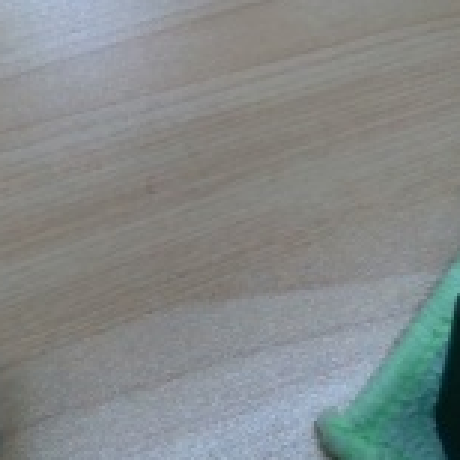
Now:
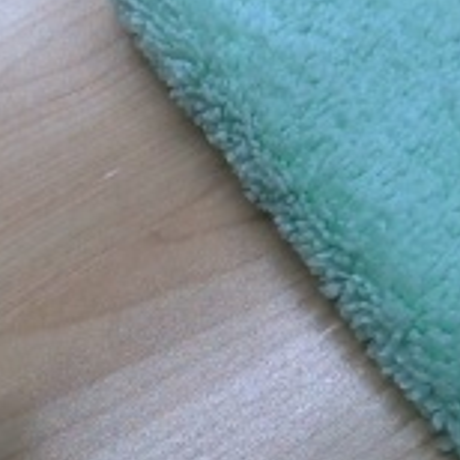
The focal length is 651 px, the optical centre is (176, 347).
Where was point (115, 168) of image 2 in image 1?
out of view
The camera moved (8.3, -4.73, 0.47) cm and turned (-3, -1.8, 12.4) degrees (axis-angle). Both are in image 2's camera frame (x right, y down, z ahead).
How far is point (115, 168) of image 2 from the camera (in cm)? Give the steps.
Match in image 1: out of view, so can't triangulate
Estimated depth ≈ 13.1 cm
